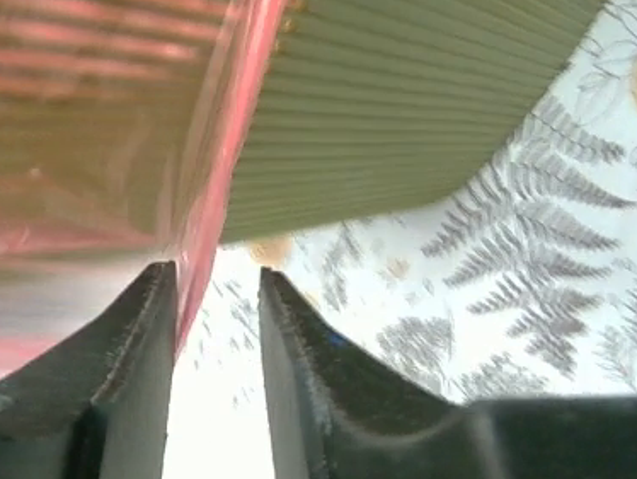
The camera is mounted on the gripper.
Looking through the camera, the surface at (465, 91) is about 251 millimeters away.
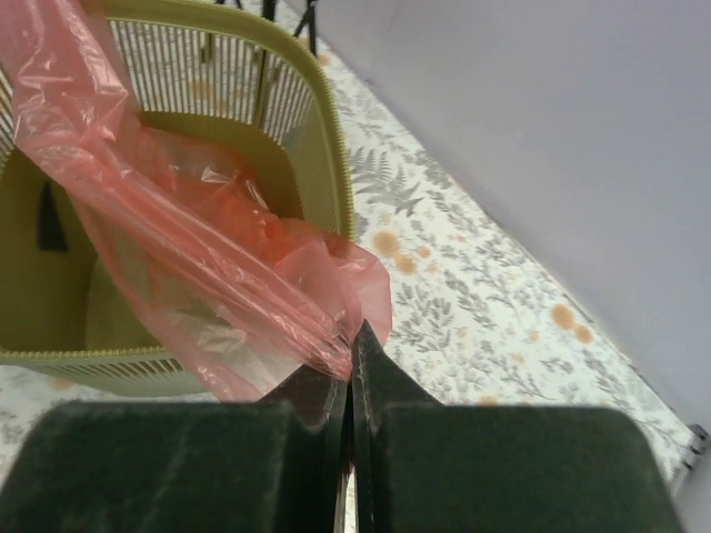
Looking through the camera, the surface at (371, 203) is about 646 millimeters away.
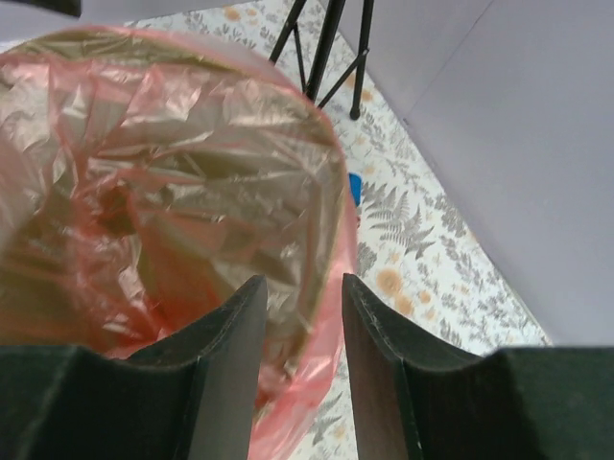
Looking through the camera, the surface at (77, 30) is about 252 millimeters away.
